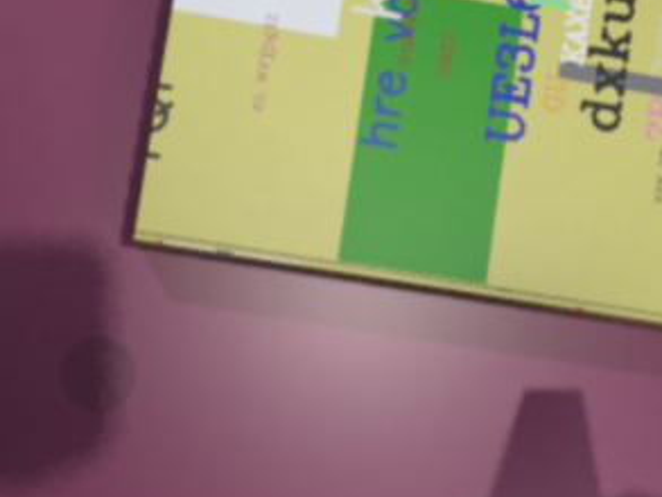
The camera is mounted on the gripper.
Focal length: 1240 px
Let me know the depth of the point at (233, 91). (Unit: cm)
I'd say 14.1 cm.

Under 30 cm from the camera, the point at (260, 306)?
Yep

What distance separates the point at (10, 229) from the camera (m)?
0.149 m from the camera.

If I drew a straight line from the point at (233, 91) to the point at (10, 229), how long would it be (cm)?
That's roughly 3.3 cm.

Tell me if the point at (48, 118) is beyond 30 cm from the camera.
Nope

